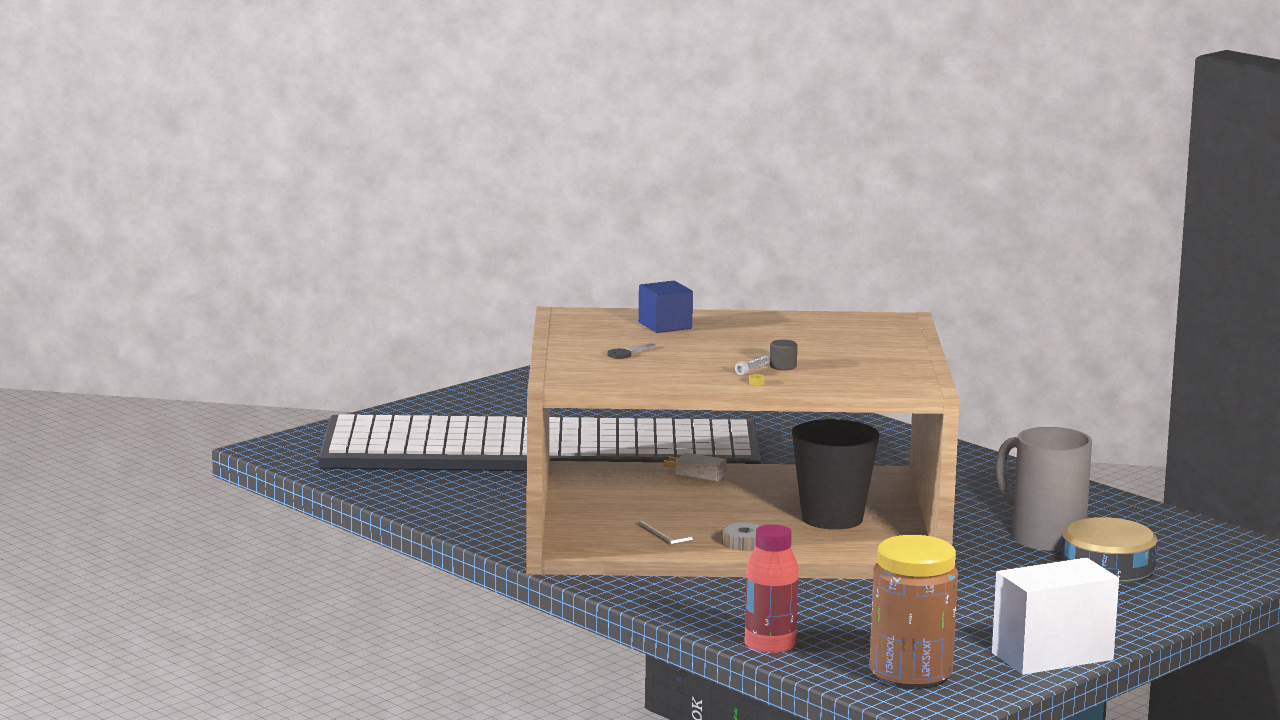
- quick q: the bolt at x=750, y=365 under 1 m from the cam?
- nope
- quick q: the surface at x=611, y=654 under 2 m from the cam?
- nope
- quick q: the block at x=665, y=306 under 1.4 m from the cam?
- nope
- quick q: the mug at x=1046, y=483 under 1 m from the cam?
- nope
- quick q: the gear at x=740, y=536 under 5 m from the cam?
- yep
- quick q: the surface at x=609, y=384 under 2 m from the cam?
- nope
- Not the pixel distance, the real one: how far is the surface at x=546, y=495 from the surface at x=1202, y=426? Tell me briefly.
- Straight line: 1.58 m.
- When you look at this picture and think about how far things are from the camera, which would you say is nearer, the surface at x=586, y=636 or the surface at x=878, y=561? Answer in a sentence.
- The closer one is the surface at x=878, y=561.
